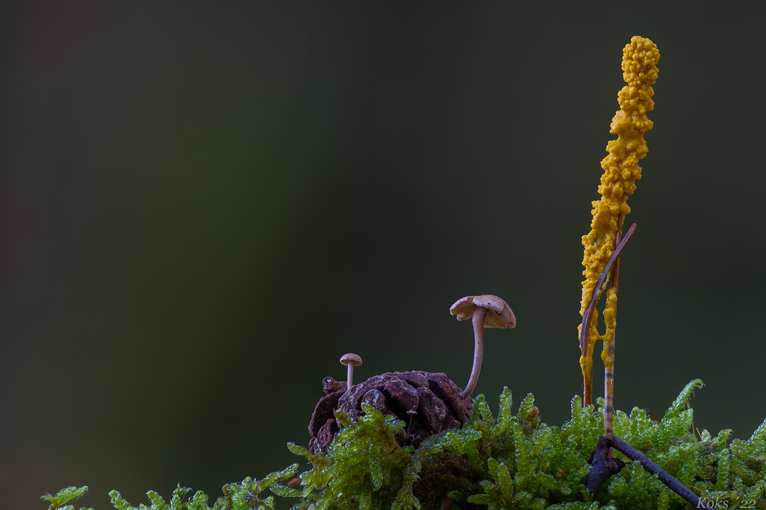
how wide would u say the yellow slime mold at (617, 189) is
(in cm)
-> 0.7 centimeters.
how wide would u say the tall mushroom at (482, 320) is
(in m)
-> 0.016 meters.
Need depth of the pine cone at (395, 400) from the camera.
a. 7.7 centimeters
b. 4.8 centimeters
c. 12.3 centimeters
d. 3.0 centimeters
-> c.
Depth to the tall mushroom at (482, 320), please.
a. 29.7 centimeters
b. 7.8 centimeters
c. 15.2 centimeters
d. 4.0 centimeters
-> c.
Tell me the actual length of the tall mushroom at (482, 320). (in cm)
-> 2.5 centimeters.
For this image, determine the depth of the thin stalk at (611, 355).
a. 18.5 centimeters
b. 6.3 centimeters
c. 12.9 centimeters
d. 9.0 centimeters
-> c.
